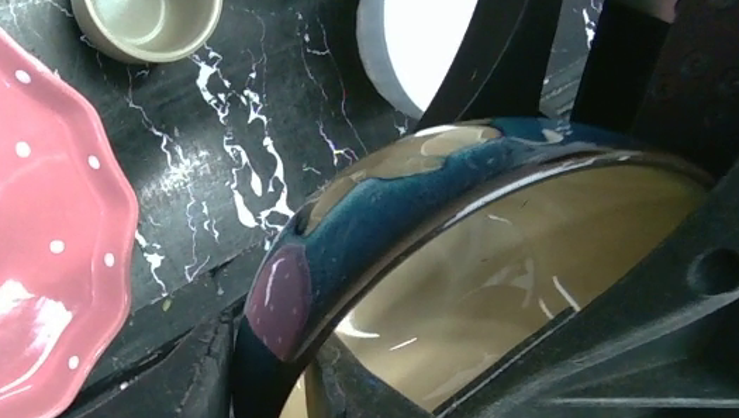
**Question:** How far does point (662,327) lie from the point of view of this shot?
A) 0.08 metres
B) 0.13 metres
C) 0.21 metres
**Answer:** B

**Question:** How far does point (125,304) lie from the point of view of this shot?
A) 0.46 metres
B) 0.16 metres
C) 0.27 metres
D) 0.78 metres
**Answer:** C

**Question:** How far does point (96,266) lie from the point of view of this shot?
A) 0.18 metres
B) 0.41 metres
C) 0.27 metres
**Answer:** C

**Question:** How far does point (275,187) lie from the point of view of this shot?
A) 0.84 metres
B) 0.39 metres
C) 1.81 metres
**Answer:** B

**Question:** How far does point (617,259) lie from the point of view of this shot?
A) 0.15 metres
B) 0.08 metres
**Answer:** A

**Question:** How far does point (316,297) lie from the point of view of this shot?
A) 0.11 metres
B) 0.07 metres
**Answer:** A

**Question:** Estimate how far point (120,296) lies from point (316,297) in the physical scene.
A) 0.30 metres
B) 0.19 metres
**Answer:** B

